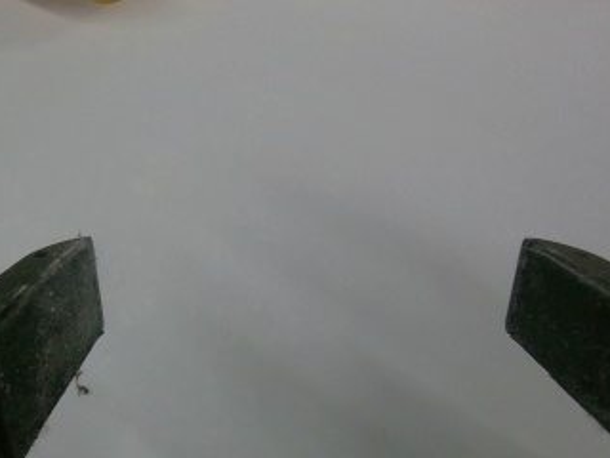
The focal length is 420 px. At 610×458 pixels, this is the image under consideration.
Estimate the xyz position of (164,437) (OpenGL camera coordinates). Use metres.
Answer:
(-0.040, -0.059, -0.114)

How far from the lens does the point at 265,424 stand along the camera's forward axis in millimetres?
118

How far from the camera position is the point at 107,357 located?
0.127 m

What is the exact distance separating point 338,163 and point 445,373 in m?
0.095

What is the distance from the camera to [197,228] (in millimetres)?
160

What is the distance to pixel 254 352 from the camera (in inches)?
5.15

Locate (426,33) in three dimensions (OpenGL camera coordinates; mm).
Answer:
(72, 117, -254)

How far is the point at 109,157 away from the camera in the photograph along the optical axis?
0.602 ft

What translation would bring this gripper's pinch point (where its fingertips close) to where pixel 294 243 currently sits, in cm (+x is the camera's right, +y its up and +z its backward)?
(-0.3, 0.1, -4.4)

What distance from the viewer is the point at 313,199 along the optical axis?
0.170 m

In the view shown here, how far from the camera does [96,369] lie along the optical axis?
0.409ft

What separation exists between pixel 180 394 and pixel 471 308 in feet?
0.323

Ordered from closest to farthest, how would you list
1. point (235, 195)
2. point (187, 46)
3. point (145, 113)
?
point (235, 195) → point (145, 113) → point (187, 46)

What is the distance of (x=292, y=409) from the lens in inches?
4.78

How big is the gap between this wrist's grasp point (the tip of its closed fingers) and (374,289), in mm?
44

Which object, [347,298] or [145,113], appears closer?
[347,298]

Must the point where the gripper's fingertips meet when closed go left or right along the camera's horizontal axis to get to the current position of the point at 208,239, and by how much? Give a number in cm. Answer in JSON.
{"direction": "left", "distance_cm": 3.6}

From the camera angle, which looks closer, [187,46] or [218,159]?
[218,159]

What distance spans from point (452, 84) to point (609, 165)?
0.259 feet

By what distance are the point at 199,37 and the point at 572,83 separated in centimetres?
20.9

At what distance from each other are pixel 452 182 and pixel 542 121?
0.065 meters

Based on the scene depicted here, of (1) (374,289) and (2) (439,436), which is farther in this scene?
(1) (374,289)

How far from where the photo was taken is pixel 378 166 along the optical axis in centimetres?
18.3

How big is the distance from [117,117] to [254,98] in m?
0.070

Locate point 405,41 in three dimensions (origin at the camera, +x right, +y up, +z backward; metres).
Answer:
(0.058, 0.110, -0.248)

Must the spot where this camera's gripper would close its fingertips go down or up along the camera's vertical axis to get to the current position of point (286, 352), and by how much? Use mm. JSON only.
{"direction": "down", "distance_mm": 33}

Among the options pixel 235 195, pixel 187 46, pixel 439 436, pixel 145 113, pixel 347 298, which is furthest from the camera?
pixel 187 46
